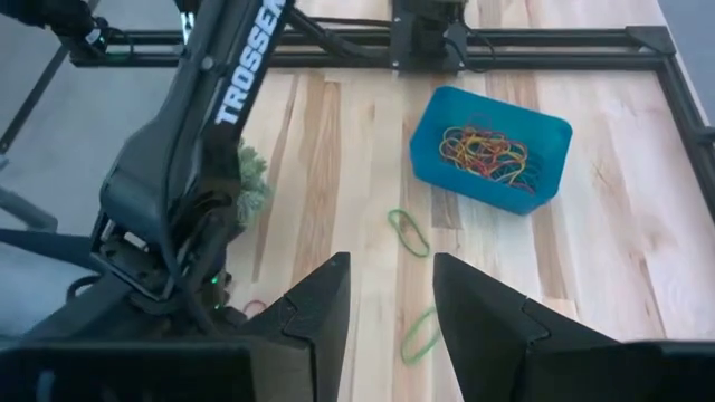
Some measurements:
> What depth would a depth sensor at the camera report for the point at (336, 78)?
24.0 inches
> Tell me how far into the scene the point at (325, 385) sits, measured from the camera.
2.8 inches
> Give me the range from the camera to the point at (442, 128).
21.6 inches
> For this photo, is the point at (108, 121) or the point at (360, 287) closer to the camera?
the point at (360, 287)
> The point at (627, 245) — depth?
18.0 inches
